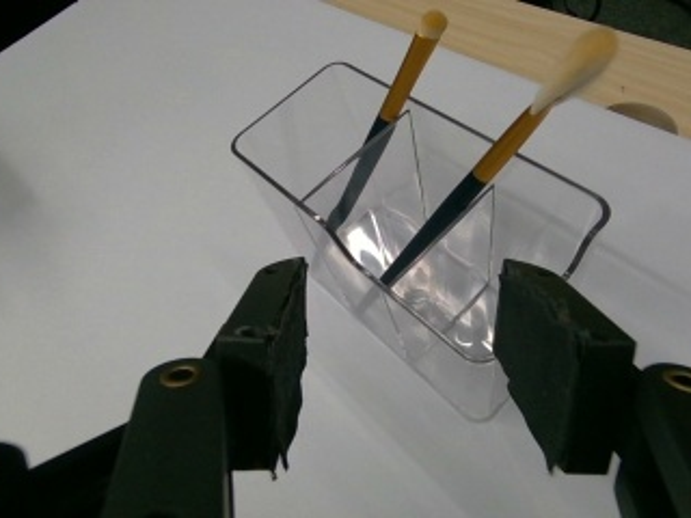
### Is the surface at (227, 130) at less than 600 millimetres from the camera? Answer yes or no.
yes

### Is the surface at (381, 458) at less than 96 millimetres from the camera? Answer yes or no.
no

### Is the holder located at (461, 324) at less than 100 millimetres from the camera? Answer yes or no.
no

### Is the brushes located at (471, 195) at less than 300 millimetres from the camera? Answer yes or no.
yes

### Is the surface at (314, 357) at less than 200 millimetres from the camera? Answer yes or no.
no

